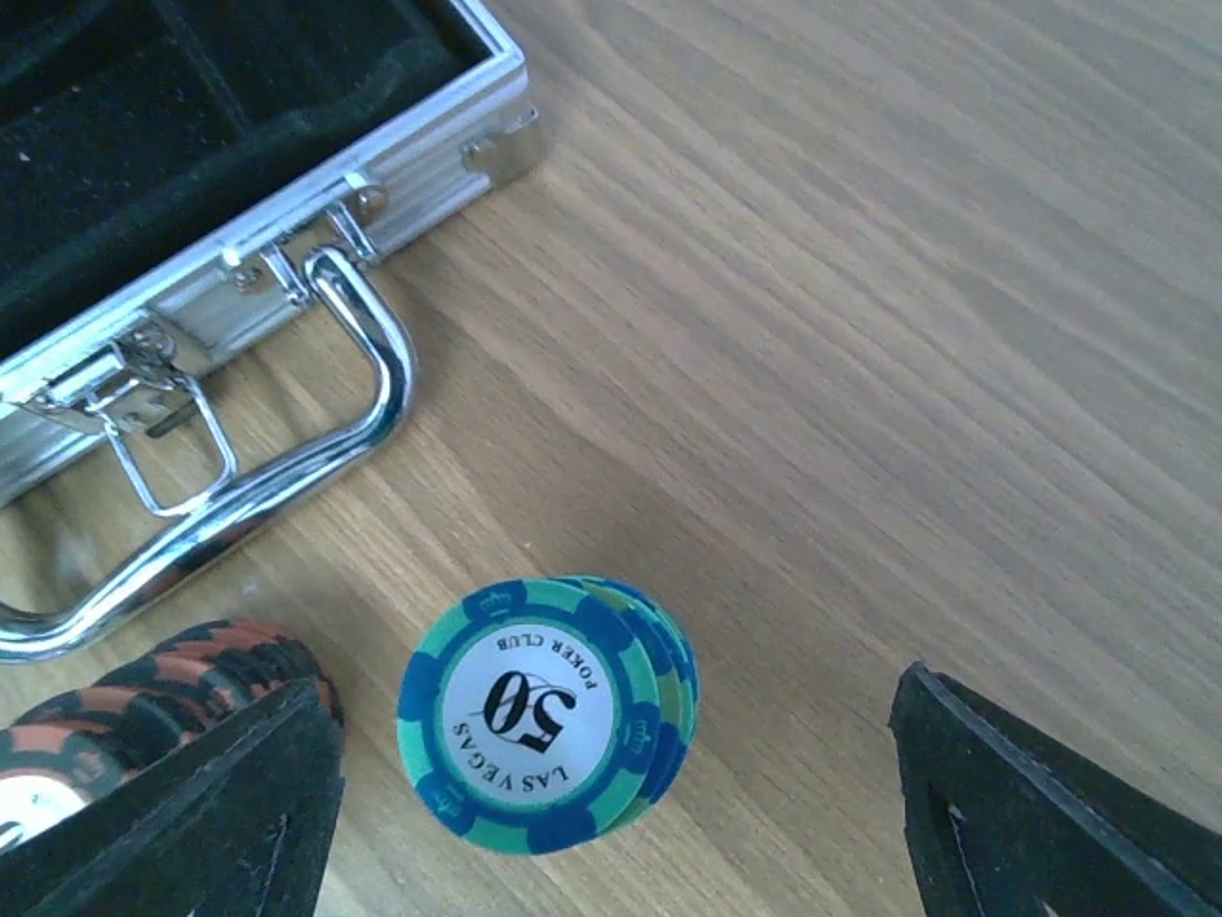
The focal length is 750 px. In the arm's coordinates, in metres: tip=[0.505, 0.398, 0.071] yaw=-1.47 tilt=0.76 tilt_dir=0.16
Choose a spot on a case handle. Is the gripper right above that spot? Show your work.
Case handle: pixel (239, 507)
Spot straight below the gripper: (623, 715)
Error right in the image ≈ -0.077 m
Error up in the image ≈ 0.039 m
Image right, in the arm's axes = (cos(yaw), sin(yaw)) = (cos(-1.47), sin(-1.47)) = (0.101, -0.995)
Image up, in the arm's axes = (-sin(yaw), cos(yaw)) = (0.995, 0.101)
Move = error right × image right + error up × image up = -0.077 × (0.101, -0.995) + 0.039 × (0.995, 0.101) = (0.031, 0.081) m
Goal = tip + move = (0.505, 0.398) + (0.031, 0.081) = (0.536, 0.479) m
Length of the move = √(0.031² + 0.081²) = 0.087 m
Lined up (within 0.02 m)? 0.087 ≥ 0.02, so no
